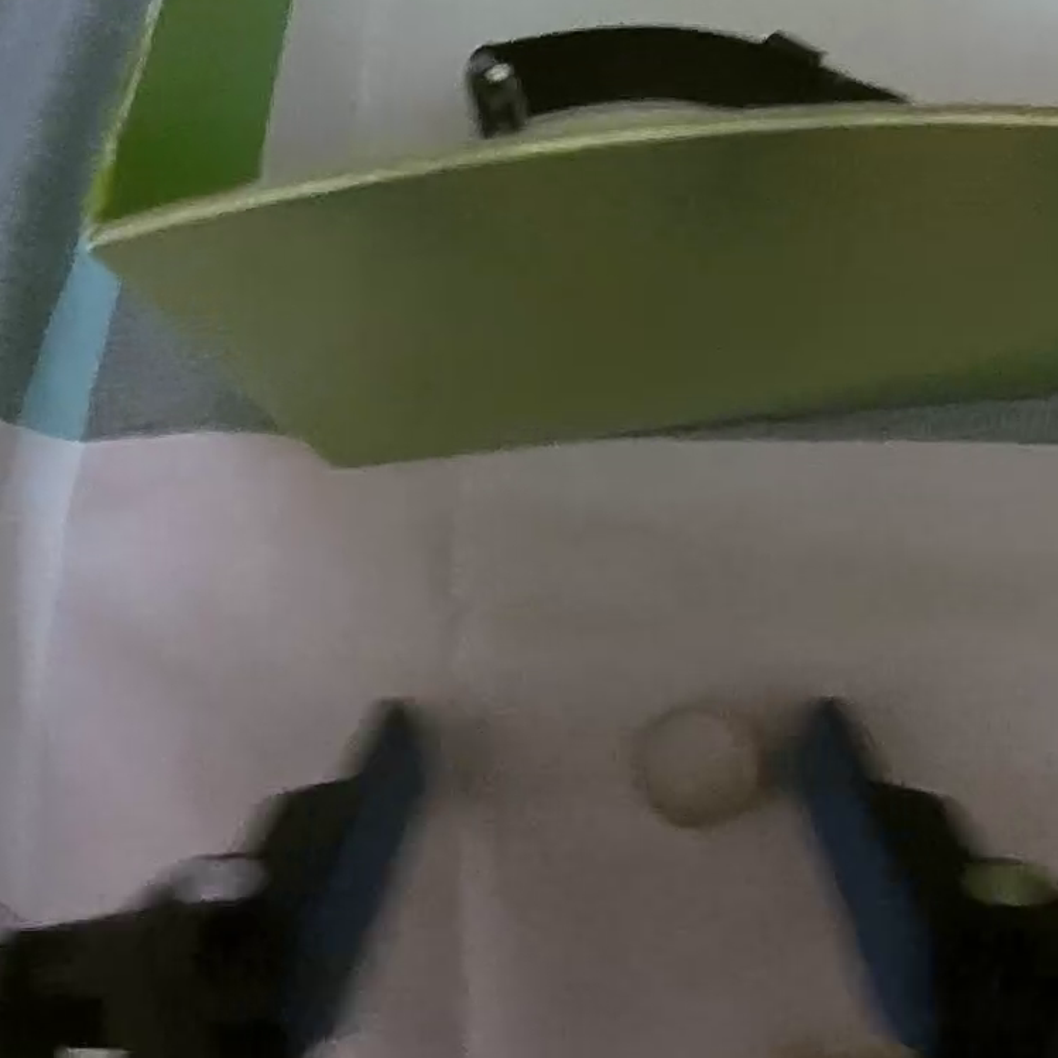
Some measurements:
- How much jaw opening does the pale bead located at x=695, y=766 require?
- The width across the pale bead located at x=695, y=766 works out to 2.1 cm.
